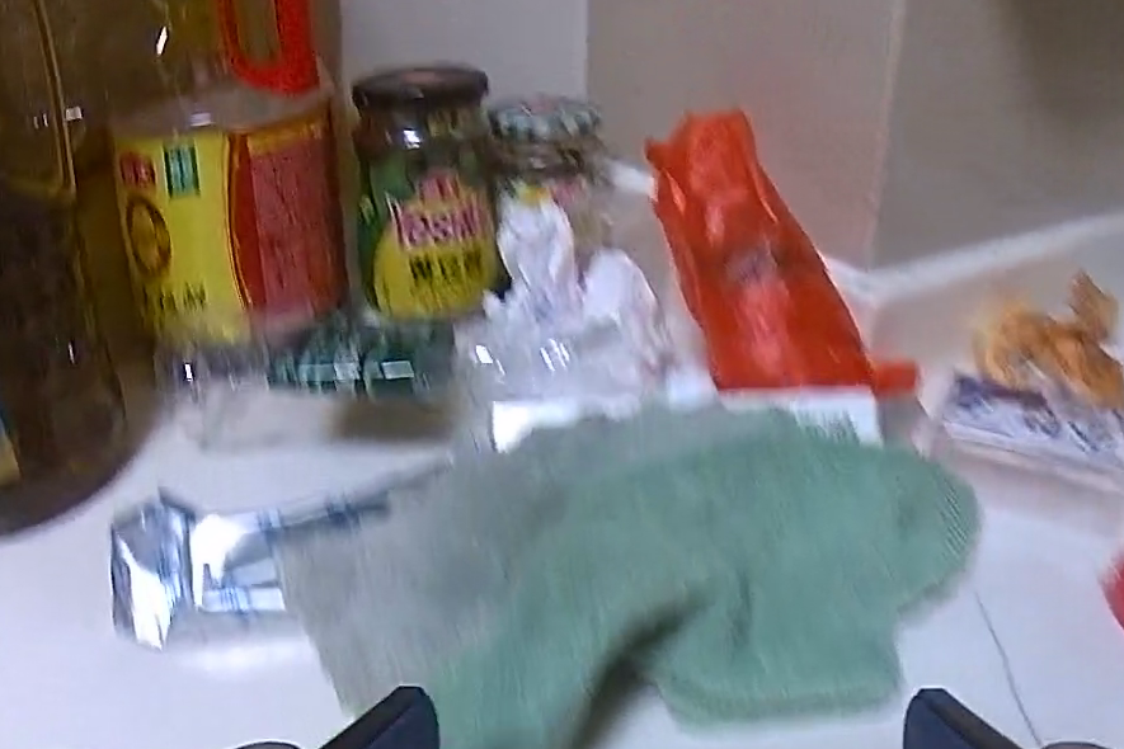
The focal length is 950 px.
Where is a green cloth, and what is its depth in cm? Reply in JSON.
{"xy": [700, 560], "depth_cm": 23.9}
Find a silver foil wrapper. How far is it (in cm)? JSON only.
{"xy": [205, 560], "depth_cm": 27.4}
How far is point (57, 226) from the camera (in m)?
0.293
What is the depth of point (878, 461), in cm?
28.0
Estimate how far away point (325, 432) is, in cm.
37.8
